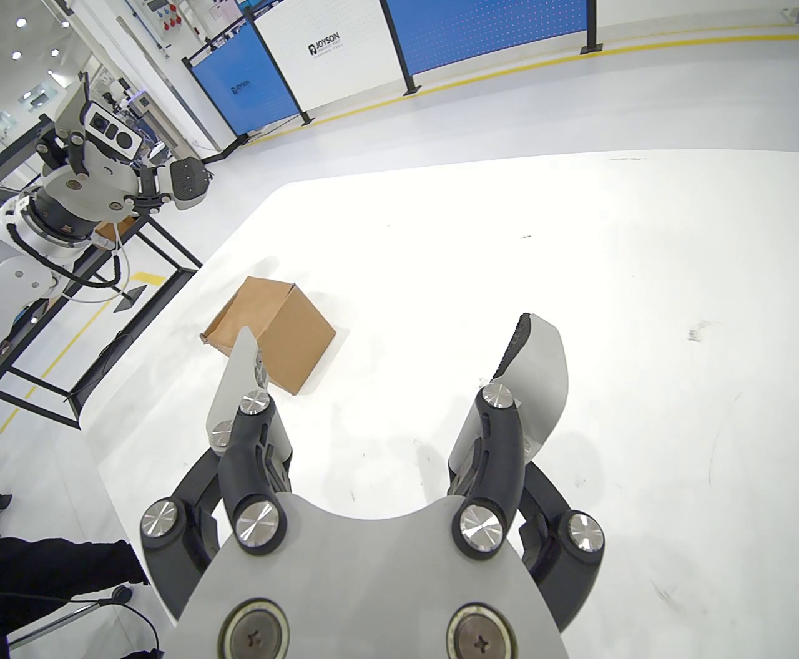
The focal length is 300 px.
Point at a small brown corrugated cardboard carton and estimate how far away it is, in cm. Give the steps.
Position in the image: (292, 335)
Edges: (229, 300), (319, 358)
Size in the image = √((319 - 229)² + (358 - 300)²) = 107 px
Real size ≈ 10.6 cm
Distance = focal length × real size / size in the image = 300 × 10.6 / 107 = 29.7 cm
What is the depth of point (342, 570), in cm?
5.0
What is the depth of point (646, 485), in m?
0.155
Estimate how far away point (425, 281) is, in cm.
31.8
